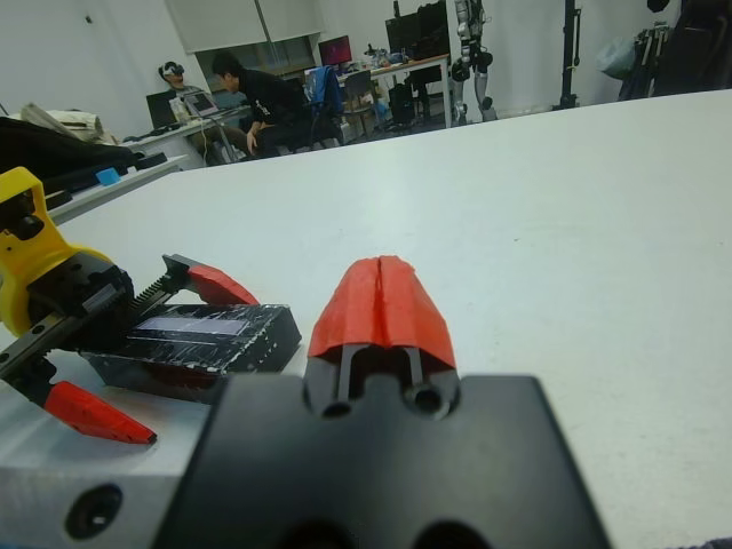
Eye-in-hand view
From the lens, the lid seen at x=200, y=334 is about 190 millimetres away.
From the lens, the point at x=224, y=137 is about 2663 millimetres away.
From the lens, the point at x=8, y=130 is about 865 millimetres away.
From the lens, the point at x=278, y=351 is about 191 millimetres away.
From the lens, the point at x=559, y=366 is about 155 millimetres away.
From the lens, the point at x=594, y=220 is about 264 millimetres away.
